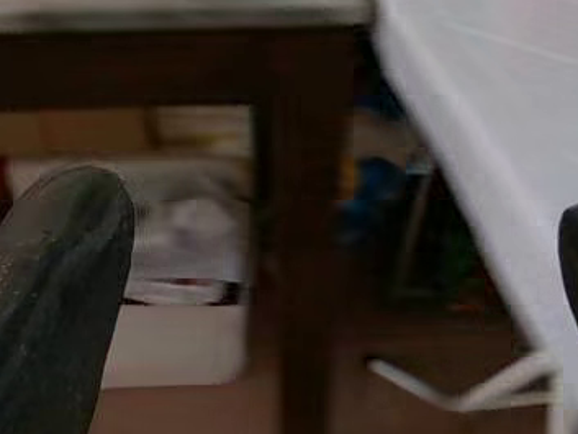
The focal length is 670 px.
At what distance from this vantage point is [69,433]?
8.0cm

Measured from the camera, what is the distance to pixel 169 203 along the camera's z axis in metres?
1.008

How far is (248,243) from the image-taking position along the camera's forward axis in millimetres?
1022

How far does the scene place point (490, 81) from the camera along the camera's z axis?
39.1cm

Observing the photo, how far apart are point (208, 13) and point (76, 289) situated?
437 millimetres

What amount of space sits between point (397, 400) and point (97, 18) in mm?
789

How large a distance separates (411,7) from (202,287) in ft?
1.750

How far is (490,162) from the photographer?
0.329 m

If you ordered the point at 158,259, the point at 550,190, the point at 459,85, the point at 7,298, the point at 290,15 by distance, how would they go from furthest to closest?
the point at 158,259 > the point at 290,15 > the point at 459,85 > the point at 550,190 > the point at 7,298

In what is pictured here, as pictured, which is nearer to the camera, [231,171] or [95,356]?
[95,356]

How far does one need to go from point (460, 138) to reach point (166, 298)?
638mm

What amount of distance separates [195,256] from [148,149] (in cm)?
24.2

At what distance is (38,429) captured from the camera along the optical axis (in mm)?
70

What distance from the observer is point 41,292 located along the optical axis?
2.76 inches

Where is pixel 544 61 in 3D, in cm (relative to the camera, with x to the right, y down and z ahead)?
(16.3, -9.9, 41.7)

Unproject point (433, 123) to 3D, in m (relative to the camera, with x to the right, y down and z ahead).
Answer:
(0.089, -0.058, 0.409)

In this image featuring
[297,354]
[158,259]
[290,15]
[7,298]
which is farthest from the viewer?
[158,259]

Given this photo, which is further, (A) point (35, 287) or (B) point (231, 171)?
(B) point (231, 171)

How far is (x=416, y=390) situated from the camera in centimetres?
105.3

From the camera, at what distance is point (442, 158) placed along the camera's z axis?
0.397 metres

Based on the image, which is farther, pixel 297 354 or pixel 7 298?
pixel 297 354

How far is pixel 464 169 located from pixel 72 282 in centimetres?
31.2

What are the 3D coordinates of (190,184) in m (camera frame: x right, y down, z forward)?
(-0.154, -0.052, 1.051)
